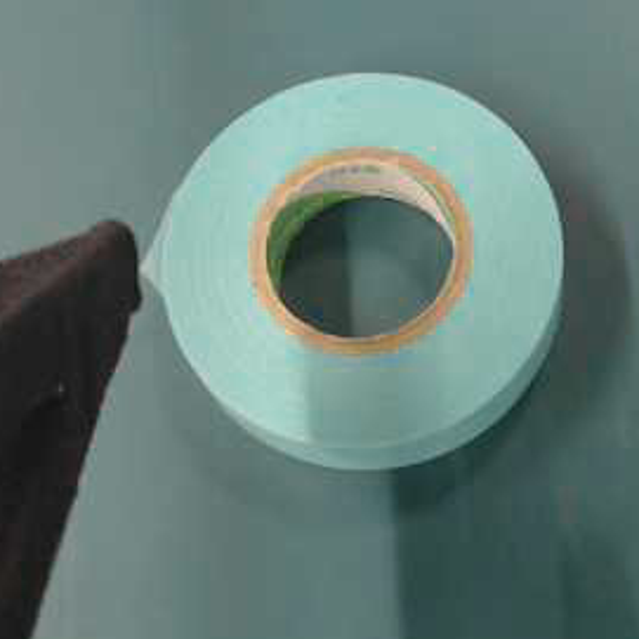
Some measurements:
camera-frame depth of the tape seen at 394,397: 19.5 cm
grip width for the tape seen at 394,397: 5.3 cm
